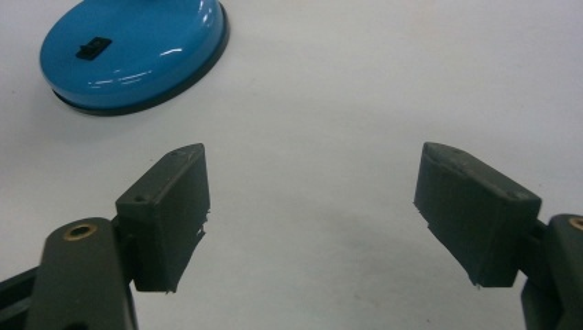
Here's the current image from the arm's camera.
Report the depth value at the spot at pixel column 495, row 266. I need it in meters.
0.075 meters
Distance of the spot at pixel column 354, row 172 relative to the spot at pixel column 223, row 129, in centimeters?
8.3 centimeters
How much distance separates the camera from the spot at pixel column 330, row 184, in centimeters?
15.4 centimeters
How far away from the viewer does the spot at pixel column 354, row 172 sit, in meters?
0.156 meters
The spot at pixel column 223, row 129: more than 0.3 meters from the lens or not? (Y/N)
N
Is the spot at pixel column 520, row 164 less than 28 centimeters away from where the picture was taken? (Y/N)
Y
